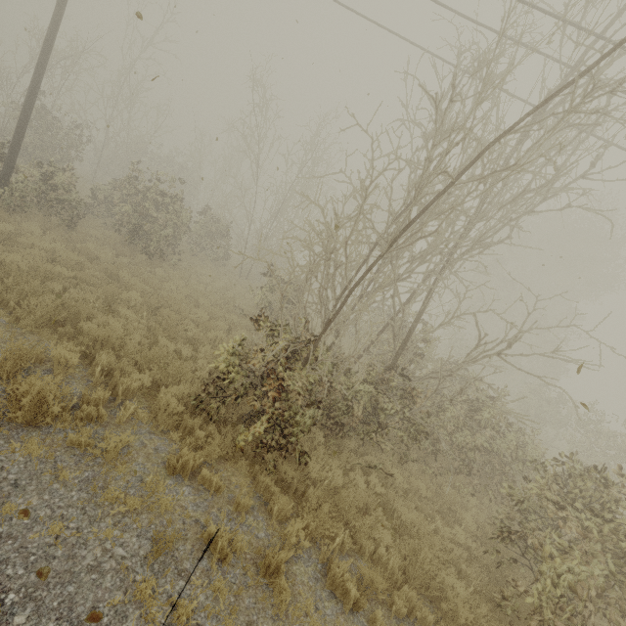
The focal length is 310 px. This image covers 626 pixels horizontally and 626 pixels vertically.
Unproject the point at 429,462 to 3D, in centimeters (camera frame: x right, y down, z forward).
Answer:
(350, 447, 938)

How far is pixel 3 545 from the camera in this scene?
3232 mm

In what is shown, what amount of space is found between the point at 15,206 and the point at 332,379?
13189mm

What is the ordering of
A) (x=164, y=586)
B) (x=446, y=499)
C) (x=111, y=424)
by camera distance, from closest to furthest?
1. (x=164, y=586)
2. (x=111, y=424)
3. (x=446, y=499)

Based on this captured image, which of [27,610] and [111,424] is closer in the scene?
[27,610]

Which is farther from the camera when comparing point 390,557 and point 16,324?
point 16,324

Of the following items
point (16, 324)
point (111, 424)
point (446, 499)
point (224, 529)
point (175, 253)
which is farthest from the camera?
point (175, 253)

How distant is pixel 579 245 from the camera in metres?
24.2

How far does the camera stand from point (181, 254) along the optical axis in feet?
56.1

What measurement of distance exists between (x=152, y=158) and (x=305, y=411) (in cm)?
3086

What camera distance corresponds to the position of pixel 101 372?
5836mm

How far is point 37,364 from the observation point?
5629 millimetres

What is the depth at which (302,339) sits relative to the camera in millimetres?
6738

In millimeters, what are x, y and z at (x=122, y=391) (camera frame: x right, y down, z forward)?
(-3545, 1467, 5832)

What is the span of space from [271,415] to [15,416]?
365cm

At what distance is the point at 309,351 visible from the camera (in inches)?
253

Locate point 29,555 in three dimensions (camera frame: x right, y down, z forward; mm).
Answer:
(-2954, 2526, 3266)

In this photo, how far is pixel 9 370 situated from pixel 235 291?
36.7 feet

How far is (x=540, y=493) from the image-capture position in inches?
238

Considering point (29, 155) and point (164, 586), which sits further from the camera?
point (29, 155)

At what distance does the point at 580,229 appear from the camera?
24906 millimetres

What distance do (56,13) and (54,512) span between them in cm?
1465

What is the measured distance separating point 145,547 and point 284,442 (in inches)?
104
